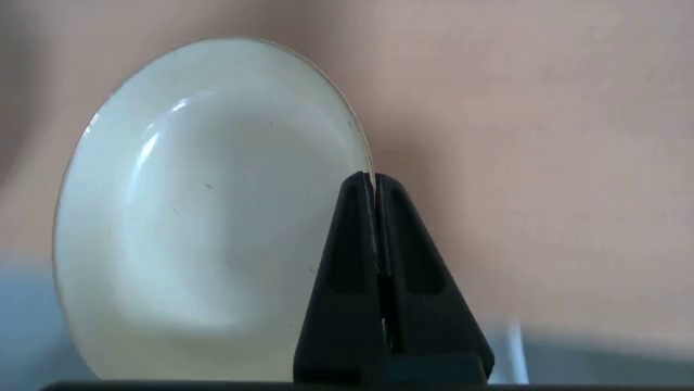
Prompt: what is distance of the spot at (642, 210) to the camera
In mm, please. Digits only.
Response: 171

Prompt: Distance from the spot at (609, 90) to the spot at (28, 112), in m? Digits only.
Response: 0.374

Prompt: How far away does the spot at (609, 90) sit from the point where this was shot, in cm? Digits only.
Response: 18.7

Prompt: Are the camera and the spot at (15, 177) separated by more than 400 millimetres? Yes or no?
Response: No.

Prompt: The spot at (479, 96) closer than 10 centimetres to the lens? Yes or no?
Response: No.

